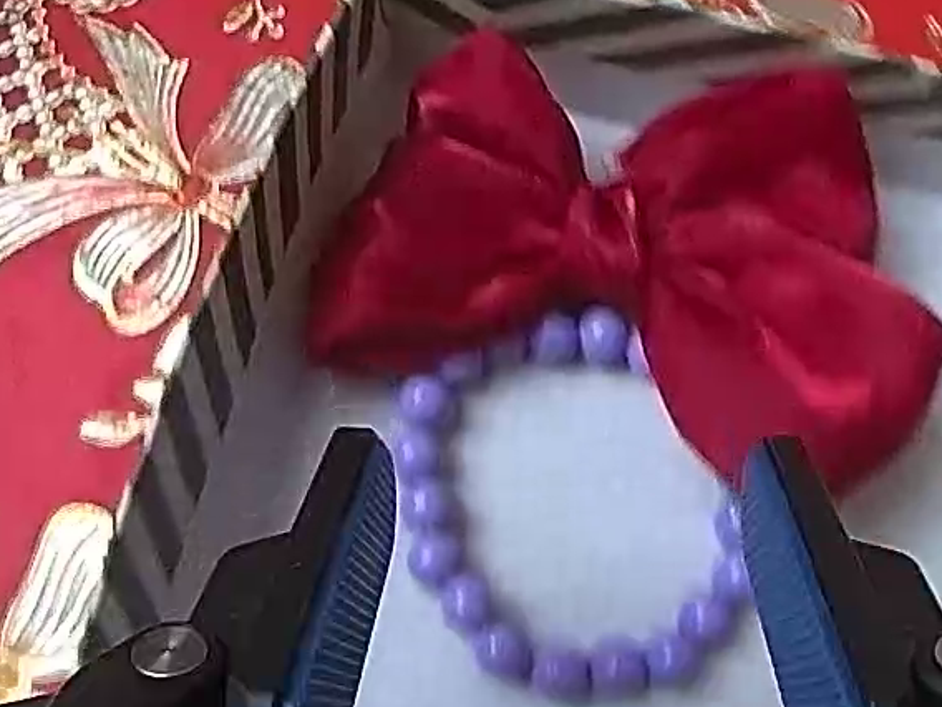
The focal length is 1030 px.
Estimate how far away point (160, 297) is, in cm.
18.5
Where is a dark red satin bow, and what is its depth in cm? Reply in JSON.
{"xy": [737, 224], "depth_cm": 17.5}
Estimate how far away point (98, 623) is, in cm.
12.1
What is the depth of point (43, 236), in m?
0.19
